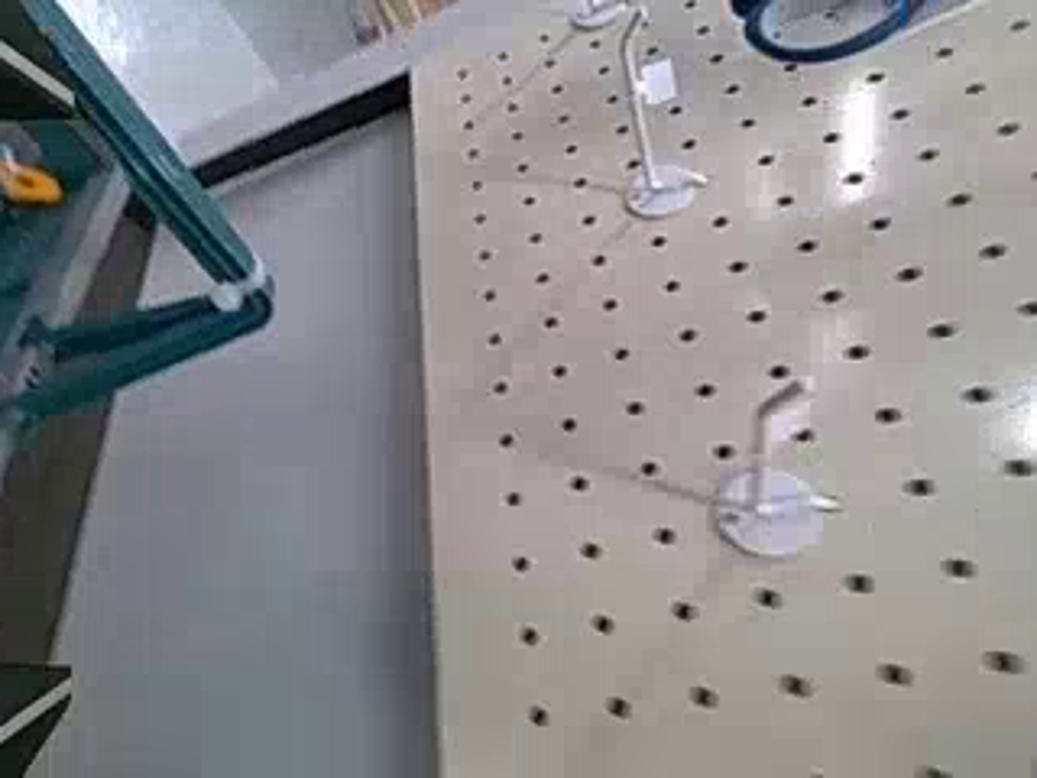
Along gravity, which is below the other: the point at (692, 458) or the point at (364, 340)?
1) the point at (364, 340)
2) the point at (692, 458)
1)
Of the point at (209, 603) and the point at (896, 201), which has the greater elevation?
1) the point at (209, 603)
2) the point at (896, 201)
2)
